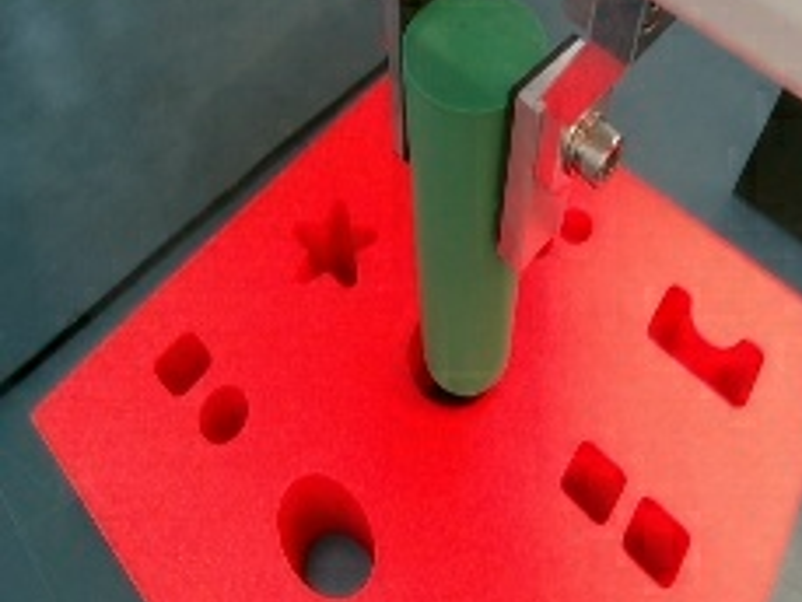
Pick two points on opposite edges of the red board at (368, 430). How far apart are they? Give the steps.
True size ≈ 25.0 cm
Edge pixels: (110, 341), (775, 572)
Size in pixels = √((775 - 110)² + (572 - 341)²) = 704 px
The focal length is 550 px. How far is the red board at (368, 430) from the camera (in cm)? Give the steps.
Distance from the camera = focal length · true size / size in pixels = 550 · 25.0 / 704 = 19.5 cm
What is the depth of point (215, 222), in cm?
30.6
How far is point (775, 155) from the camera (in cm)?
29.7
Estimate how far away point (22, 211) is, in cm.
25.7
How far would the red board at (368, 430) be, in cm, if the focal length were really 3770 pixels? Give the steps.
Distance from the camera = focal length · true size / size in pixels = 3770 · 25.0 / 704 = 133.9 cm
